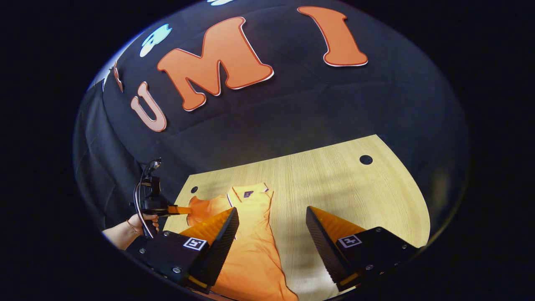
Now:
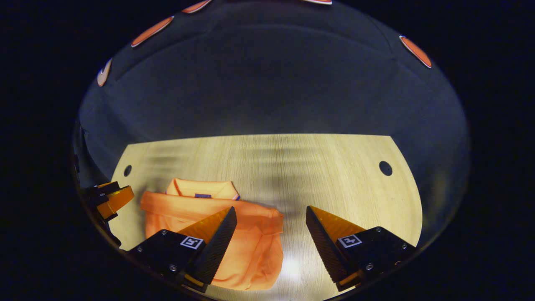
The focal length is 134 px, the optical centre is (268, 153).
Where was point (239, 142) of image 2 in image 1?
[267, 164]
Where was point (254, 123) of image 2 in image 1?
[273, 152]
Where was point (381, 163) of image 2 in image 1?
[361, 157]
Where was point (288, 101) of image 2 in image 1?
[285, 137]
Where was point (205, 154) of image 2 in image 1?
[249, 173]
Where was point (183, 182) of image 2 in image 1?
[237, 188]
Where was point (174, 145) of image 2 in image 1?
[228, 171]
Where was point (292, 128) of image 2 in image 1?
[295, 150]
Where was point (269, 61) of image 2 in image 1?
[267, 121]
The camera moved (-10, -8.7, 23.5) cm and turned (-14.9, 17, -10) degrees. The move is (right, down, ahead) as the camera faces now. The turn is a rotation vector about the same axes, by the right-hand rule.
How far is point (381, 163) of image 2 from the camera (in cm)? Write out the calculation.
In image 1: (361, 157)
Lens distortion: too large to triangulate
Depth ≈ 28.7 cm
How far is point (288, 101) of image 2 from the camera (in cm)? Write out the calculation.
In image 1: (285, 137)
Lens distortion: too large to triangulate
Depth ≈ 25.5 cm
